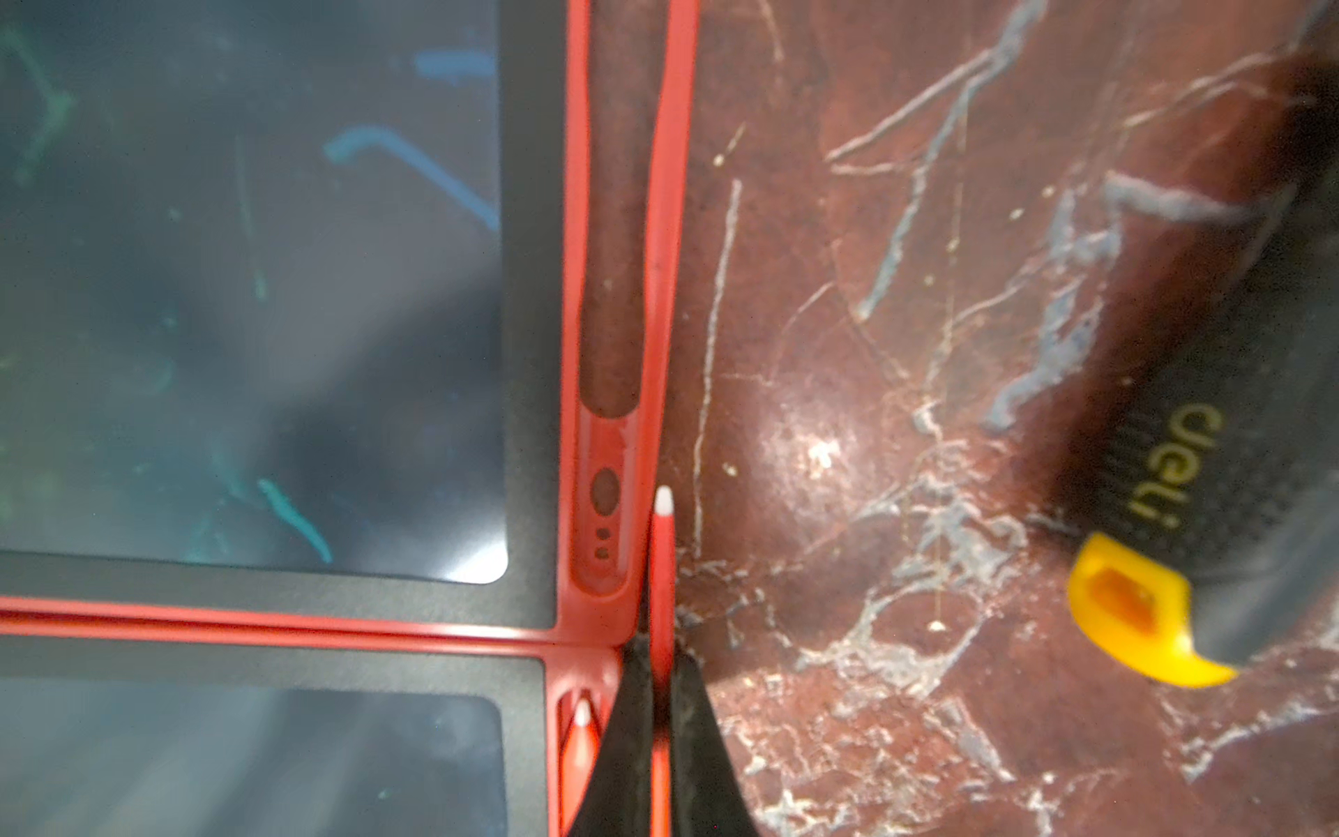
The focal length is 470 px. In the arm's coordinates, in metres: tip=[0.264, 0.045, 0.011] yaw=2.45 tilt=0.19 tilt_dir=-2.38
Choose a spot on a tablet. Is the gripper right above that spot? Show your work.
Tablet: pixel (281, 176)
Spot straight below the gripper: (661, 679)
Offset right in the picture ≈ -0.054 m
Offset up in the picture ≈ 0.085 m
Picture right, in the arm's axes = (cos(yaw), sin(yaw)) = (cos(2.45), sin(2.45)) = (-0.770, 0.638)
Picture up, in the arm's axes = (-sin(yaw), cos(yaw)) = (-0.638, -0.770)
Move = offset right × picture right + offset up × picture up = -0.054 × (-0.770, 0.638) + 0.085 × (-0.638, -0.770) = (-0.013, -0.100) m
Target = tip + move = (0.264, 0.045) + (-0.013, -0.100) = (0.251, -0.055) m
Length of the move = √((-0.013)² + (-0.100)²) = 0.101 m
Lined up (within 0.02 m)? 0.101 ≥ 0.02, so no
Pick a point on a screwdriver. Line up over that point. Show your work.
Screwdriver: pixel (1206, 562)
Spot straight below the gripper: (661, 679)
Offset right in the picture ≈ 0.074 m
Offset up in the picture ≈ 0.039 m
Picture right, in the arm's axes = (cos(yaw), sin(yaw)) = (cos(2.45), sin(2.45)) = (-0.770, 0.638)
Picture up, in the arm's axes = (-sin(yaw), cos(yaw)) = (-0.638, -0.770)
Move = offset right × picture right + offset up × picture up = 0.074 × (-0.770, 0.638) + 0.039 × (-0.638, -0.770) = (-0.082, 0.017) m
Target = tip + move = (0.264, 0.045) + (-0.082, 0.017) = (0.182, 0.062) m
Length of the move = √((-0.082)² + 0.017²) = 0.084 m
Already lined up (within 0.02 m)? 0.084 ≥ 0.02, so no
